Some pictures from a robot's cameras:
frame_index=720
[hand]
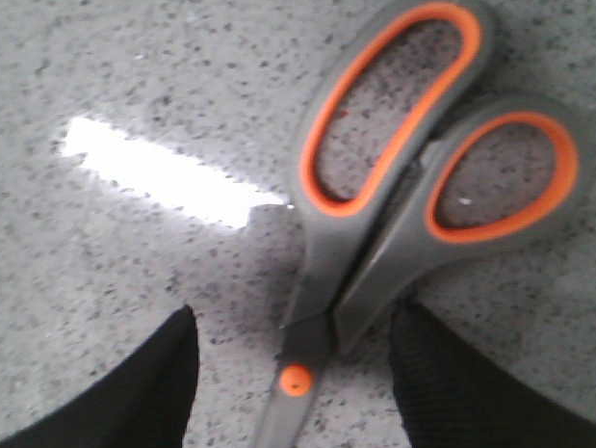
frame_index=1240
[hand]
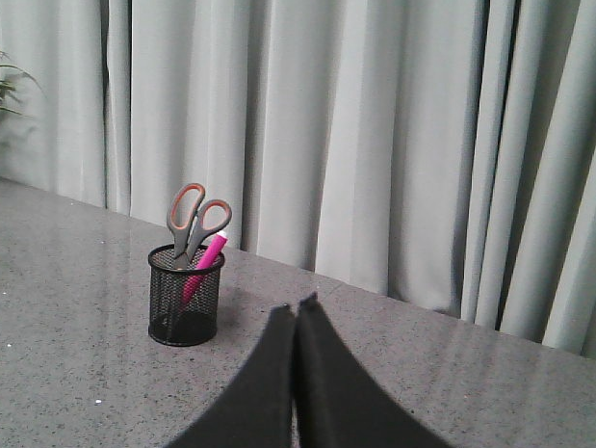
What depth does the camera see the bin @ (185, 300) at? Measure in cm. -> 53.9 cm.
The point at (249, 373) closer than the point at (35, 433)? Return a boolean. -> True
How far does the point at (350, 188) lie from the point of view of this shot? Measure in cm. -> 73.8 cm.
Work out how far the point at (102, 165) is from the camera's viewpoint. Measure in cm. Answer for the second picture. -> 100.3 cm.
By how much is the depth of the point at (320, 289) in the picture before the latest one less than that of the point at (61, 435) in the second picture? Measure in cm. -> 25.9 cm.
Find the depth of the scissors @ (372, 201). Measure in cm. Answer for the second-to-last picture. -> 13.6 cm.
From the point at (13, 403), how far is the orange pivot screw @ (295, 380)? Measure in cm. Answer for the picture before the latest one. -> 10.5 cm.
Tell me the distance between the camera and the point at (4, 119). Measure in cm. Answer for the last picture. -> 109.8 cm.
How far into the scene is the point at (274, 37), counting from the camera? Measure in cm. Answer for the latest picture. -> 74.2 cm.
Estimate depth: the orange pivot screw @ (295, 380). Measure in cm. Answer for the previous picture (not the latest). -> 14.8 cm.
